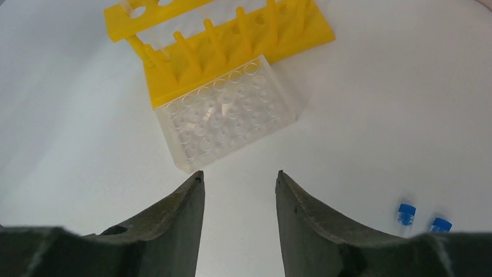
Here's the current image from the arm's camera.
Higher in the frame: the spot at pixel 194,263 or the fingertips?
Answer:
the fingertips
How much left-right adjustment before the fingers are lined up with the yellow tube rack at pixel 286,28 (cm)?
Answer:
5.4 centimeters to the right
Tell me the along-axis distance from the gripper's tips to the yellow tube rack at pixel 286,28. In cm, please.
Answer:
23.5 centimeters
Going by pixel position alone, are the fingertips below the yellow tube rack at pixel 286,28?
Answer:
yes
